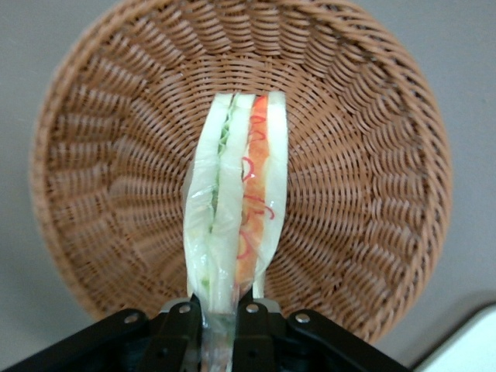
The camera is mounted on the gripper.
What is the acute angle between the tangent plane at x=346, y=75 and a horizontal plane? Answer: Approximately 66 degrees
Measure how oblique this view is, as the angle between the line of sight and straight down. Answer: Approximately 12 degrees
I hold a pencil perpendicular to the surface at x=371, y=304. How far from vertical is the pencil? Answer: Approximately 61 degrees
